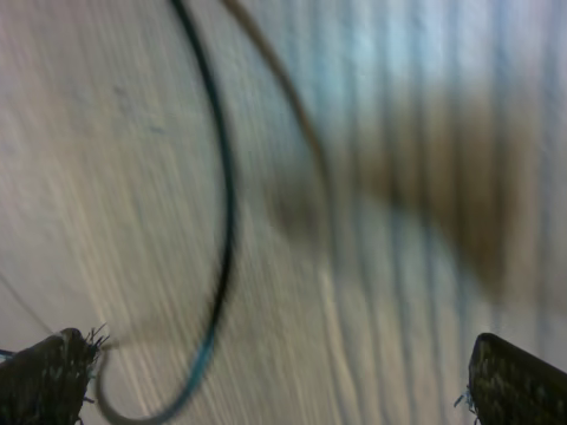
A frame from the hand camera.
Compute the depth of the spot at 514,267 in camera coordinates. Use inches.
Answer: 4.4 inches
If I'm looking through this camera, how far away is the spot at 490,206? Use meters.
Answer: 0.109 meters
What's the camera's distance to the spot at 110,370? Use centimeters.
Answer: 27.1 centimeters
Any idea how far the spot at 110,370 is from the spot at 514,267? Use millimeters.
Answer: 266 millimeters
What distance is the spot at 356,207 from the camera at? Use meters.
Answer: 0.130 meters
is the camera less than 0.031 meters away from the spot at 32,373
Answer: No
